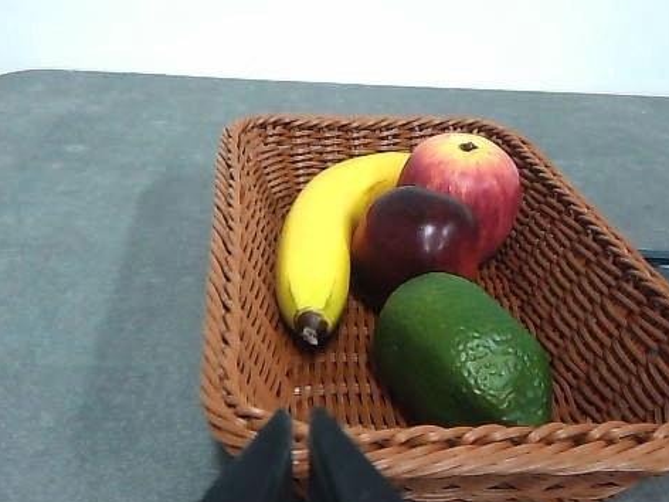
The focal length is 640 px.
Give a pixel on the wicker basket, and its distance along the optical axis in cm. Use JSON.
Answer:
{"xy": [632, 356], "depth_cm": 27.4}

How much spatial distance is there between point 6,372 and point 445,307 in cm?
20.1

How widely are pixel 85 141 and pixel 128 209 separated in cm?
13.2

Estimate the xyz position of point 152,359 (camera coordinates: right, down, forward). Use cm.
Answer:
(-8.8, 5.3, 30.7)

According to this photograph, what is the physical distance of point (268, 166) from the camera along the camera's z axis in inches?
16.83

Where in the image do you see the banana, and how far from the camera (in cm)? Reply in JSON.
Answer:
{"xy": [321, 237], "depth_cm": 32.1}

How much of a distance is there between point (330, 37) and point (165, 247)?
0.393m

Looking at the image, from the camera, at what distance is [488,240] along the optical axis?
14.07 inches

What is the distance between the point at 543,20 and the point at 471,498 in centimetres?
60.4

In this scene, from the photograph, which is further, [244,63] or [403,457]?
[244,63]

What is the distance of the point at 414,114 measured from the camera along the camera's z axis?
0.660 m

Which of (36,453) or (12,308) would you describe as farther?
(12,308)

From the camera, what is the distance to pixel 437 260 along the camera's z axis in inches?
12.11

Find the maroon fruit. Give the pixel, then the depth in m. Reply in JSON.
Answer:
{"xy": [415, 234], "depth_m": 0.308}

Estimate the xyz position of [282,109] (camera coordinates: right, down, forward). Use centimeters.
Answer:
(-5.1, -13.9, 63.9)

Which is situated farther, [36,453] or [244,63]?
[244,63]

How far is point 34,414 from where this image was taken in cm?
27.0

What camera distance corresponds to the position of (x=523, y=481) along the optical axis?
234mm

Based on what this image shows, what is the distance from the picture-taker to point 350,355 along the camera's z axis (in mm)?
307

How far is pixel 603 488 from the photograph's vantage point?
245 millimetres
